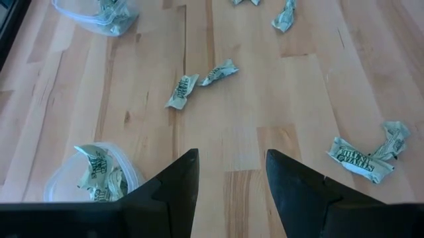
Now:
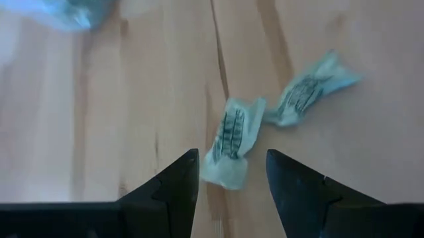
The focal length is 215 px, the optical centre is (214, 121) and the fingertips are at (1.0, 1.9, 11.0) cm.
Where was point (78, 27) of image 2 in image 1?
[111, 34]
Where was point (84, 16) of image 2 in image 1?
[116, 29]
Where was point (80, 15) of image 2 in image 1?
[114, 28]
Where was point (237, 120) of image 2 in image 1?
[186, 83]
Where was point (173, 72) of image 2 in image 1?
[160, 61]
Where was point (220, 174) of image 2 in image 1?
[174, 103]
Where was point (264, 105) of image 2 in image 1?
[198, 76]
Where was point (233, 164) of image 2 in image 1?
[181, 99]
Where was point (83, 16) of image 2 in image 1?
[116, 29]
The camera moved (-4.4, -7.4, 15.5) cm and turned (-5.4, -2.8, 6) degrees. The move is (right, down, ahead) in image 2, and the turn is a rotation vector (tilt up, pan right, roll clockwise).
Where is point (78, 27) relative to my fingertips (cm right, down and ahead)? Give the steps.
Same point in image 1: (111, 34)
Lens distortion: small
Without the rotation = (111, 34) rotated by (5.4, 2.8, -6) degrees = (110, 23)
Disparity in x = 110 - 78 = 32 px
Pixels from centre = 110 - 214 = -104 px
Depth = (focal length · move right - pixels from centre · move ahead) / disparity = (215 · (-4.4) - (-104) · 15.5) / 32 = (-946 - (-1612)) / 32 = 666 / 32 = 20.8 cm
Right of the camera ≈ -13.3 cm
Down from the camera ≈ -9.2 cm
From the fingertips = (right, down, depth) - fingertips = (-13.3, -9.2, 20.8) - (1.0, 1.9, 11.0) = (-14.3, -11.1, 9.8) cm
Between the fingers? no
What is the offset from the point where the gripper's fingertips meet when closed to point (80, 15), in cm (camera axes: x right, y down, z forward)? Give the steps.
Same point in image 1: (114, 28)
Lens distortion: small
Without the rotation = (114, 28) rotated by (5.4, 2.8, -6) degrees = (112, 16)
Disparity in x = 112 - 80 = 32 px
Pixels from centre = 112 - 214 = -102 px
Depth = (focal length · move right - pixels from centre · move ahead) / disparity = (215 · (-4.4) - (-102) · 15.5) / 32 = (-946 - (-1581)) / 32 = 635 / 32 = 19.8 cm
Right of the camera ≈ -12.5 cm
Down from the camera ≈ -9.9 cm
From the fingertips = (right, down, depth) - fingertips = (-12.5, -9.9, 19.8) - (1.0, 1.9, 11.0) = (-13.5, -11.8, 8.8) cm
Between the fingers? no
